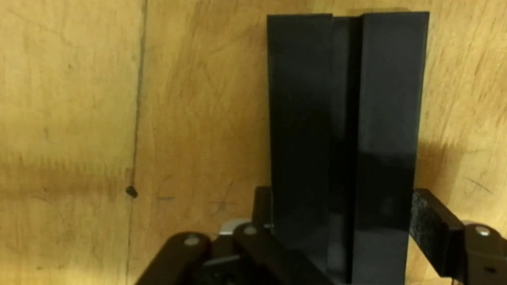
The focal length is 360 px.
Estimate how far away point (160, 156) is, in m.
0.169
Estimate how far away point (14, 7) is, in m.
0.149
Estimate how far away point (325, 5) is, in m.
0.152
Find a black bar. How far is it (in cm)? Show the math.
Pixel: (394, 31)
Opposite edges: (358, 147), (416, 149)
Span in pixels = sqrt((416 - 358)**2 + (149 - 147)**2) = 58 px
Actual span ~ 2.5 cm
Depth = focal length * actual span / span in pixels = 360 * 2.5 / 58 = 15.5 cm
